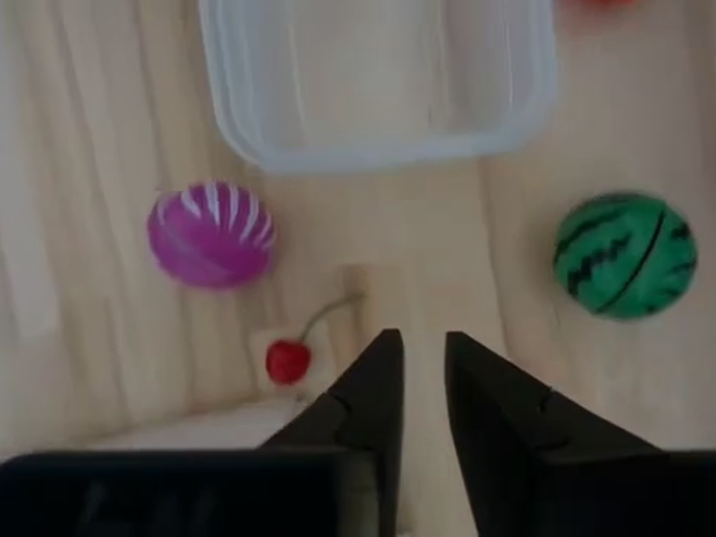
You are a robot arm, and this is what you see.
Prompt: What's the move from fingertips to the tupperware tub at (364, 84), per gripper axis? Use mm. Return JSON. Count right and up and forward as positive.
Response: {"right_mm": -20, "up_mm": 63, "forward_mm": 183}

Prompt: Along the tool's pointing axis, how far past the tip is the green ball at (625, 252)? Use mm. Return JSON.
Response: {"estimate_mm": 104}

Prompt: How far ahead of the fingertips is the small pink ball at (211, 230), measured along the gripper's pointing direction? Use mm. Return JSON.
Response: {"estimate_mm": 112}

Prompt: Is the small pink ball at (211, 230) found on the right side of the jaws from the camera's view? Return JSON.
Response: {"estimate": false}

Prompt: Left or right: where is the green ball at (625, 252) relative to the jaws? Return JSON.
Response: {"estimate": "right"}

